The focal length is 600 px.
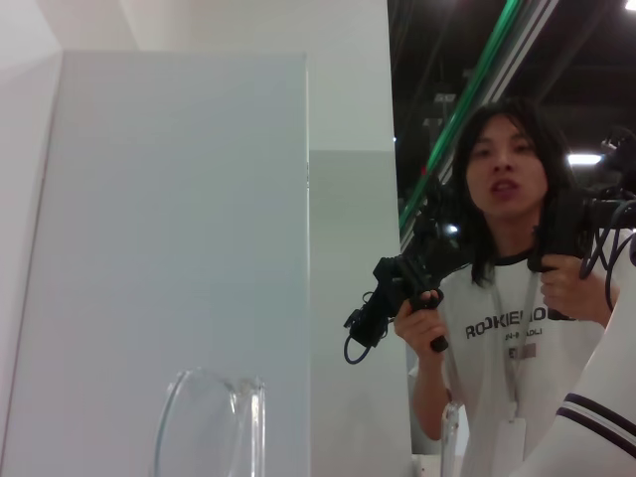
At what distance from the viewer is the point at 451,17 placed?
12.290 ft

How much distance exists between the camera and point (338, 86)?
2099 millimetres

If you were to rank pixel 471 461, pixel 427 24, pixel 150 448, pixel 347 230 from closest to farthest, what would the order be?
1. pixel 150 448
2. pixel 471 461
3. pixel 347 230
4. pixel 427 24

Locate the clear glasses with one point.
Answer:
(209, 422)

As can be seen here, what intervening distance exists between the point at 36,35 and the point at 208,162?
0.950 feet

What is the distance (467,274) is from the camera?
1096 millimetres

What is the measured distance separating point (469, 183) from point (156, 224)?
562 mm

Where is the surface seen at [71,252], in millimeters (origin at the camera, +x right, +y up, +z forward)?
(-327, -17, 831)

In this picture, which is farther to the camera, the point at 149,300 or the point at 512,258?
the point at 512,258

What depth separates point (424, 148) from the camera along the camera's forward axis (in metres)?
5.03

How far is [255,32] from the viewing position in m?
2.16

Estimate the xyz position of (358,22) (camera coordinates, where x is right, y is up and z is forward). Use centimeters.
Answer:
(16.8, 78.8, 219.4)

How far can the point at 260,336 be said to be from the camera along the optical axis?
0.80m

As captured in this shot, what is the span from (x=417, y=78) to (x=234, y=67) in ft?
12.03

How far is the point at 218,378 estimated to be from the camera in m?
0.78

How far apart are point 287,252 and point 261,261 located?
38mm

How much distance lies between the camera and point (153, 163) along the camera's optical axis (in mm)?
877

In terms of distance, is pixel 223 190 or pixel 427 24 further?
pixel 427 24
